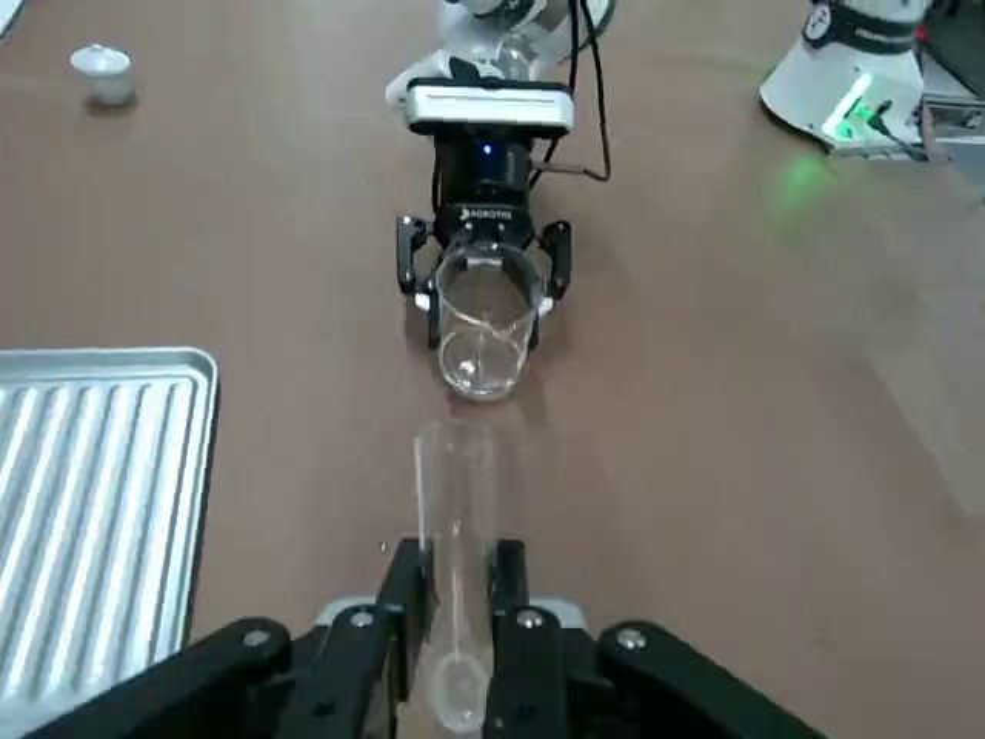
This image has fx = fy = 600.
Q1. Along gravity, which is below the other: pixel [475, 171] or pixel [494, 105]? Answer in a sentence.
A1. It's pixel [475, 171].

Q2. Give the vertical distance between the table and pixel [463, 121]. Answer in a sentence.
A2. Its height is 16.0 centimeters.

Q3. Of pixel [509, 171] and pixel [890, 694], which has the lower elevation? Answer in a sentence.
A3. Pixel [890, 694] is lower.

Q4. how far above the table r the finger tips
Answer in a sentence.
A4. I'd estimate 23.8 centimeters.

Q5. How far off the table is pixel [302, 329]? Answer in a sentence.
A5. Its height is 0.0 centimeters.

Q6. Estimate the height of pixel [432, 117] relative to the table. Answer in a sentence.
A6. It's 16.0 centimeters up.

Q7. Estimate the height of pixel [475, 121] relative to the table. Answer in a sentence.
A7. It's 16.1 centimeters up.

